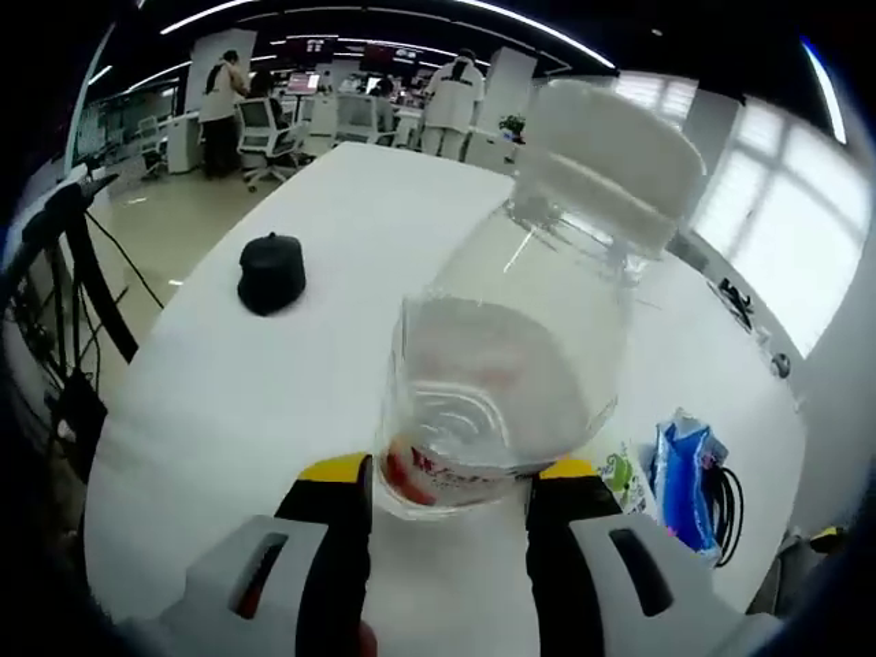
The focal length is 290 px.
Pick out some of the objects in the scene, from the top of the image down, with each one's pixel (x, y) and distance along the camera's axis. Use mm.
- white office chair: [362, 118], 1896 mm
- green potted plant: [515, 125], 2833 mm
- white office chair: [259, 133], 1556 mm
- black cap: [273, 278], 196 mm

